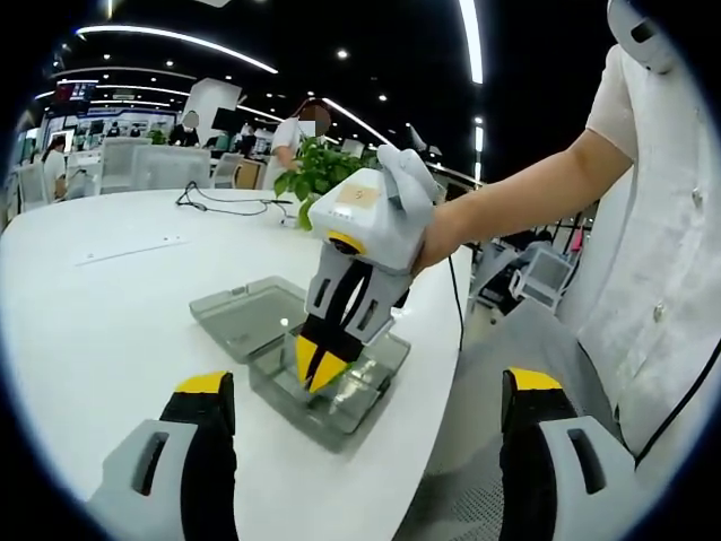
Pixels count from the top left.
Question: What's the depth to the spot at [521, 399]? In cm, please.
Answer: Estimated at 6.8 cm.

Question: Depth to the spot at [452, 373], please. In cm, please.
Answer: I'd estimate 32.1 cm.

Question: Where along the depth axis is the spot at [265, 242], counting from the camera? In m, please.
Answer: About 0.560 m.

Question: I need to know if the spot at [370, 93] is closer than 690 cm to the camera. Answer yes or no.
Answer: yes

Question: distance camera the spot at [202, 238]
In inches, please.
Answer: The depth is 18.1 in.

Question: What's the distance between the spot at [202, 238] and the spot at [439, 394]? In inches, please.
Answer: My estimate is 21.9 in.

